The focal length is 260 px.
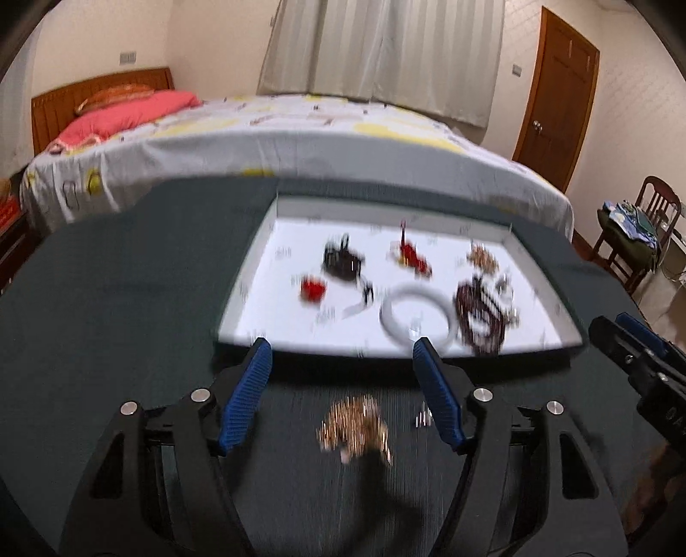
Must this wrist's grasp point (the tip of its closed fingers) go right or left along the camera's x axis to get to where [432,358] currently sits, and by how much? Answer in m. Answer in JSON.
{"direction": "right", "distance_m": 0.035}

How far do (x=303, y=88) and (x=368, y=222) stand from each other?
5.603 feet

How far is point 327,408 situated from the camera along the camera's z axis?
0.500 feet

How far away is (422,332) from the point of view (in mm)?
207

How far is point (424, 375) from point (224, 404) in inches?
2.95

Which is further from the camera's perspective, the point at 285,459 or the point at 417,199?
the point at 417,199

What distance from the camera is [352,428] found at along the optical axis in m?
0.14

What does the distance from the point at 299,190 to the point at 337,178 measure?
0.347 feet

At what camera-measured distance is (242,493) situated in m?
0.10

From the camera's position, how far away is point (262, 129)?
47.9cm

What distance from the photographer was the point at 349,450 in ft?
0.43

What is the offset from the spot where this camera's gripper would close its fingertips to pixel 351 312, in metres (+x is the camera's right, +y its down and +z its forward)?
(0.007, -0.006, 0.085)

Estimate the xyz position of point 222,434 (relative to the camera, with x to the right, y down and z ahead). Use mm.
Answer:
(-34, 44, 59)

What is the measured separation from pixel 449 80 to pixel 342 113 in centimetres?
117.1

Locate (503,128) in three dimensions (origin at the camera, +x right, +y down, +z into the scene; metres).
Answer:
(1.287, -1.193, 1.584)

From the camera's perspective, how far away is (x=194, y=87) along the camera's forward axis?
1403mm

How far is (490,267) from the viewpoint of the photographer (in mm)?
280

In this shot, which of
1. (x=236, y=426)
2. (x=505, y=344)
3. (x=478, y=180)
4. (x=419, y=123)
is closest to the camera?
(x=236, y=426)

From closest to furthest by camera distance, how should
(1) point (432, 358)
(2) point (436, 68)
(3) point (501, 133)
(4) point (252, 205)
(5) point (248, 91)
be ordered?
(1) point (432, 358) → (4) point (252, 205) → (2) point (436, 68) → (5) point (248, 91) → (3) point (501, 133)

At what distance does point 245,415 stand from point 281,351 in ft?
0.21

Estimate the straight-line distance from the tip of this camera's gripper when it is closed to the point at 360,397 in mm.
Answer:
54

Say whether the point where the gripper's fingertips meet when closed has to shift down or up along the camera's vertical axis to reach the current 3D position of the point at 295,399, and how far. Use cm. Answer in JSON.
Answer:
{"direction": "down", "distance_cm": 4.4}

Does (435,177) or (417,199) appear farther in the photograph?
(435,177)

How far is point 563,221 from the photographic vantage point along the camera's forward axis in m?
0.54

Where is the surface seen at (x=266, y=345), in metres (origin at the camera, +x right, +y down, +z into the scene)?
(-0.033, 0.030, 0.109)

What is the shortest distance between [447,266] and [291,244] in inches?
6.82

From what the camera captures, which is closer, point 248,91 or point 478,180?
point 478,180
